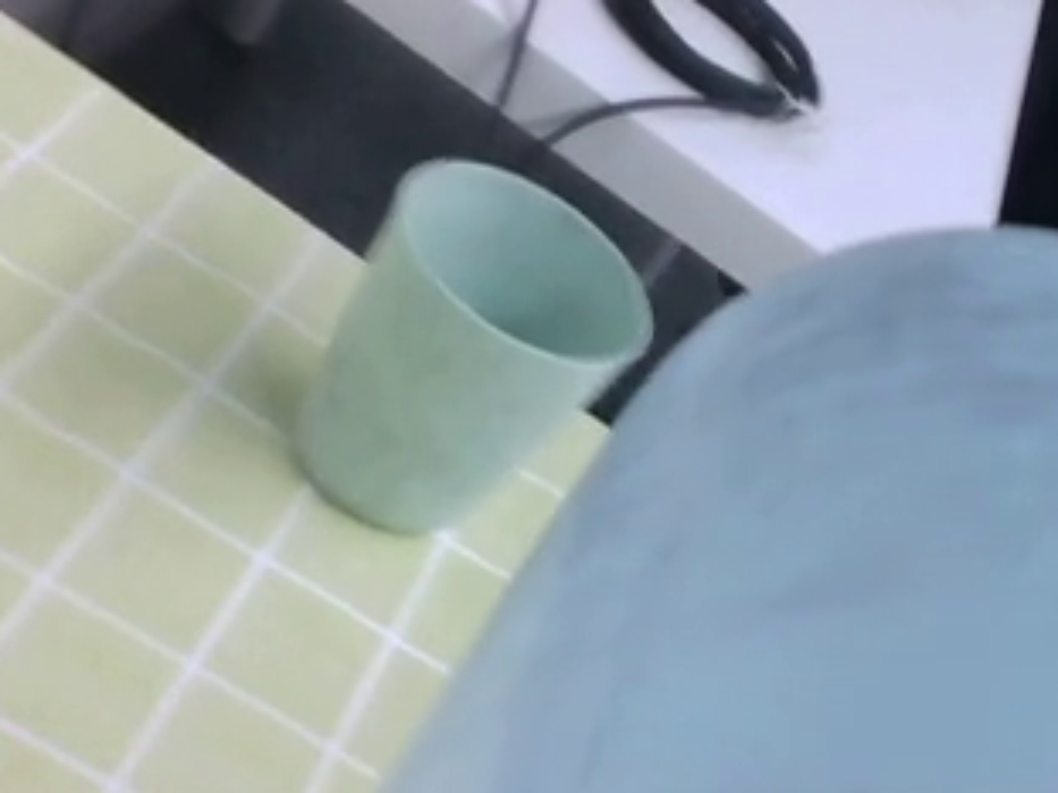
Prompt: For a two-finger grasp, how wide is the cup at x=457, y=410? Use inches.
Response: About 2.9 inches

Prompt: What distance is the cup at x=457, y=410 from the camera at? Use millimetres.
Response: About 606 millimetres

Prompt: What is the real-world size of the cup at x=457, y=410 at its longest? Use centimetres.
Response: About 11.5 centimetres

